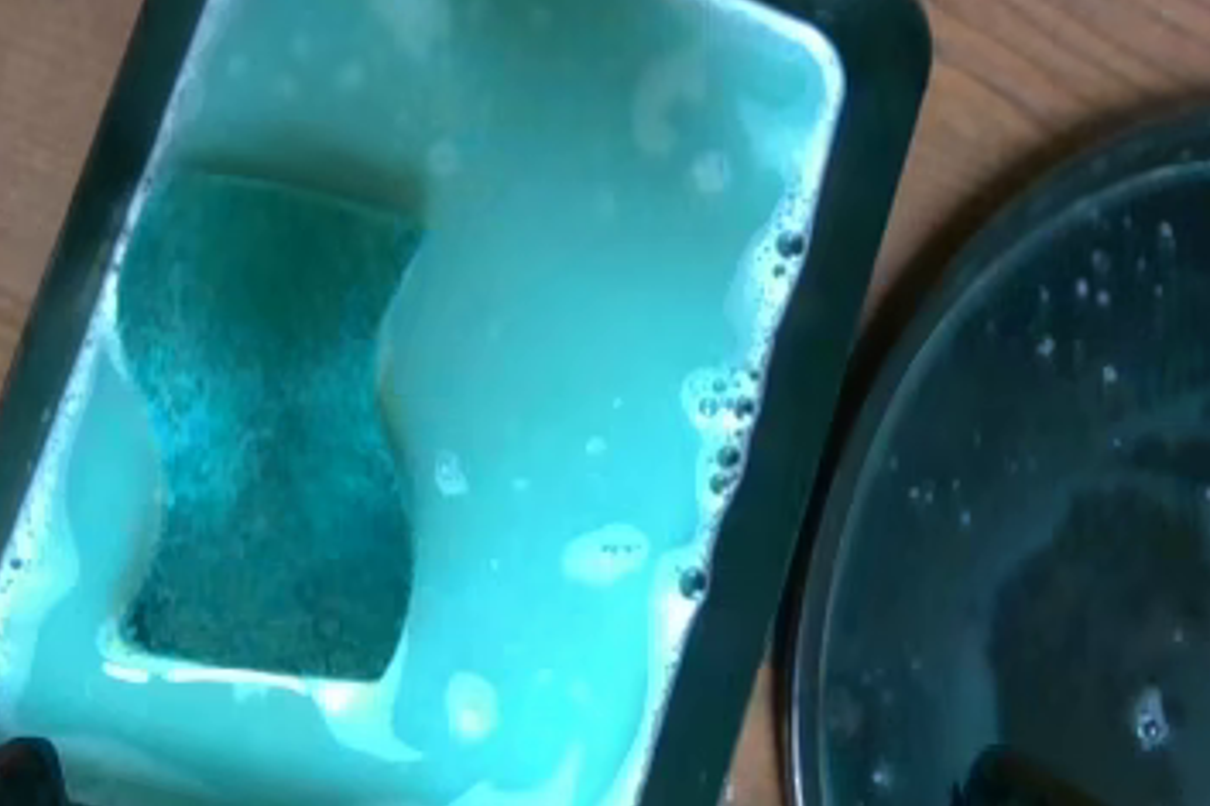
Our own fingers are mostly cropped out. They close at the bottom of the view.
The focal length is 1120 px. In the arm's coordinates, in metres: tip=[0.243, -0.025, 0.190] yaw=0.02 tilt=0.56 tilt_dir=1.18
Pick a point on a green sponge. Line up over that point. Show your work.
Green sponge: pixel (265, 265)
Where the gripper would land: (334, 591)
Error right in the image ~ -0.017 m
Error up in the image ~ 0.074 m
Image right, in the arm's axes = (cos(yaw), sin(yaw)) = (cos(0.02), sin(0.02)) = (1.000, 0.020)
Image up, in the arm's axes = (-sin(yaw), cos(yaw)) = (-0.020, 1.000)
Move = error right * image right + error up * image up = -0.017 * (1.000, 0.020) + 0.074 * (-0.020, 1.000) = (-0.018, 0.074) m
Target = tip + move = (0.243, -0.025) + (-0.018, 0.074) = (0.225, 0.049) m
Distance to move = sqrt((-0.018)**2 + 0.074**2) = 0.076 m
Lined up before the move (within 0.02 m)? 0.076 >= 0.02, so no
